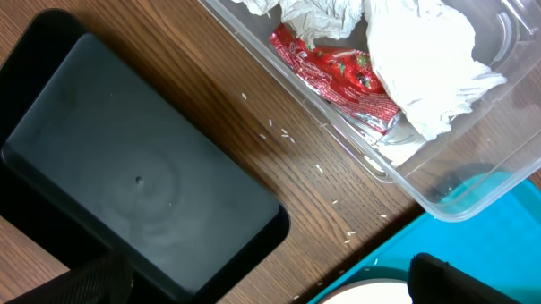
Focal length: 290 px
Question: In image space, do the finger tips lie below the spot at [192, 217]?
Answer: Yes.

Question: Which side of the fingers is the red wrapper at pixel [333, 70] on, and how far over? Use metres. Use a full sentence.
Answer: The left/right gap between the gripper fingers and the red wrapper at pixel [333, 70] measures 0.051 metres right.

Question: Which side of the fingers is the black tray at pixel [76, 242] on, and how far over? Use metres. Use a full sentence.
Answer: The left/right gap between the gripper fingers and the black tray at pixel [76, 242] measures 0.201 metres left.

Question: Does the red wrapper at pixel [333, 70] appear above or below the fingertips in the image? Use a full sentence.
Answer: In the image, the red wrapper at pixel [333, 70] is above the fingertips.

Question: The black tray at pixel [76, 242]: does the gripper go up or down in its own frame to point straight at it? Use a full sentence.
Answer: For pointing at the black tray at pixel [76, 242], the required vertical shift in the end effector's frame is down.

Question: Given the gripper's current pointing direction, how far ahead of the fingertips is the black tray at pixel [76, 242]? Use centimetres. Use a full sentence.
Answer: The remaining forward travel before the fingers are even with the black tray at pixel [76, 242] is 16.0 centimetres.

